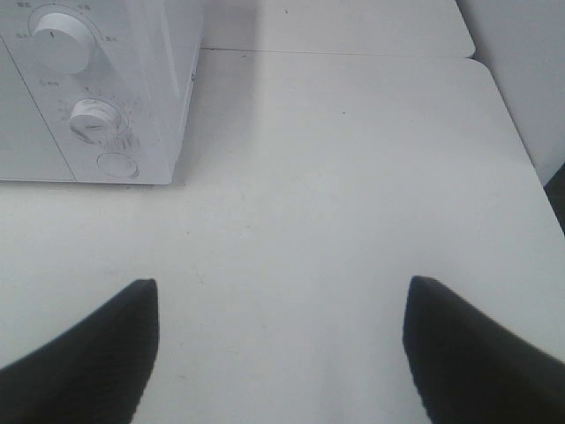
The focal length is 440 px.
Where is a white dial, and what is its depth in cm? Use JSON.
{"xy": [94, 121], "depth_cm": 34.6}
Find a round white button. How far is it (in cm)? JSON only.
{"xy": [118, 165], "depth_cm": 41.5}
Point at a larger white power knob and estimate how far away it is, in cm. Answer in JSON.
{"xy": [64, 41], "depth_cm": 28.9}
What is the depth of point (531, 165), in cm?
50.7
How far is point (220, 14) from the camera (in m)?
0.65
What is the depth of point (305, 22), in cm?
65.4
